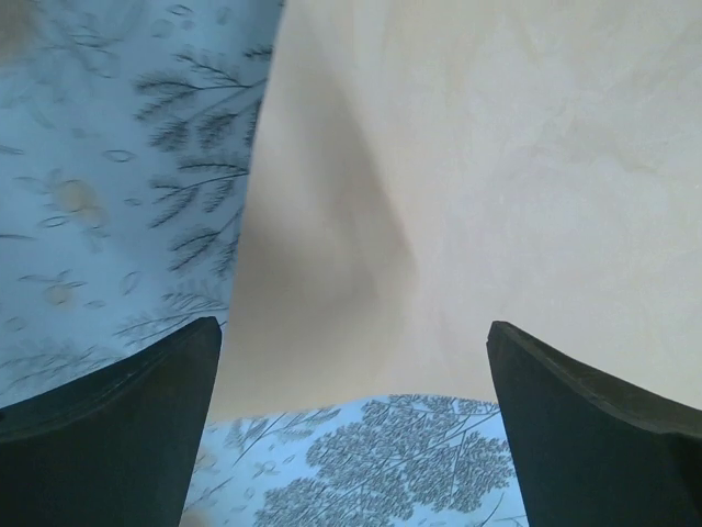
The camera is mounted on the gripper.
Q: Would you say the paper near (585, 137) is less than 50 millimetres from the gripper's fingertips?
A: No
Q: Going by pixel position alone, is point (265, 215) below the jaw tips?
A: No
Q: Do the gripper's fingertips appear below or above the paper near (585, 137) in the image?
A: Below
